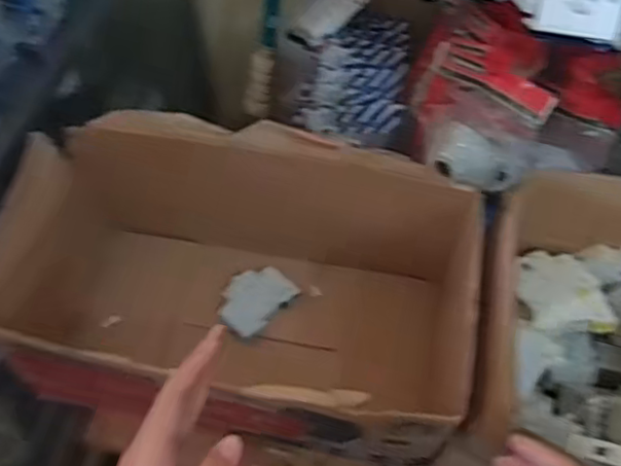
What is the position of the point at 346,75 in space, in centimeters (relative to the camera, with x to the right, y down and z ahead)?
(5.5, -24.1, 96.2)

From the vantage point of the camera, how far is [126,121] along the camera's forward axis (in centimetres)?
66.1

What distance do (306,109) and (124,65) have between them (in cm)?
43.1

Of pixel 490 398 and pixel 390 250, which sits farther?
pixel 390 250

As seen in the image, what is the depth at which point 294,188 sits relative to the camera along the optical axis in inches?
26.37

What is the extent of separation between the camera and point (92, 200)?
0.688m

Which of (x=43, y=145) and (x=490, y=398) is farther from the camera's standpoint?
(x=43, y=145)

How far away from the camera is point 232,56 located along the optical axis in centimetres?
132.2

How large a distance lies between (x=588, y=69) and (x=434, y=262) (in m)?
0.490

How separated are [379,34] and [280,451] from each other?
0.663 meters

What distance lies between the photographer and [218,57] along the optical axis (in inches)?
51.42

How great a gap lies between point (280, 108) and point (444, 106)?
0.343 meters

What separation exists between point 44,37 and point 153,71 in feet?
1.379

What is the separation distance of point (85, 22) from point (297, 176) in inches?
23.97

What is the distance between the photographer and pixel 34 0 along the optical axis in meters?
0.774

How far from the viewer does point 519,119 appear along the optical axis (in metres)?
0.899

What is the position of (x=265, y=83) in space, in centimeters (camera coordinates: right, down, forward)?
(-8.0, -27.1, 114.2)

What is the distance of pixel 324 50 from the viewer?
97.9 cm

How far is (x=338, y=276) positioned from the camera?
31.47 inches

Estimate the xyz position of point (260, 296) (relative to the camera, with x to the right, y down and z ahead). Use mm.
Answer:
(-58, 71, 768)
